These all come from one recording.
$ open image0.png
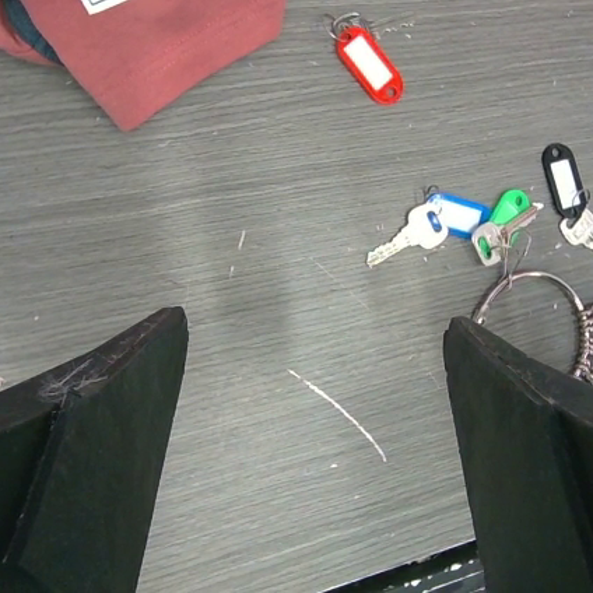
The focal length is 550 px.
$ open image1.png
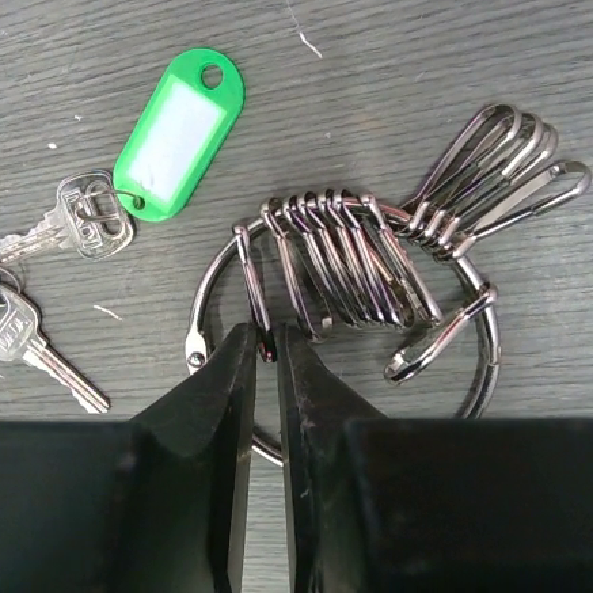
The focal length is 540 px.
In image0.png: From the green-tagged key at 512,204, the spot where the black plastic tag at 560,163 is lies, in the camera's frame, 3 cm to the right, 3 cm up and 1 cm forward.
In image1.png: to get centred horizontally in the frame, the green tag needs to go right.
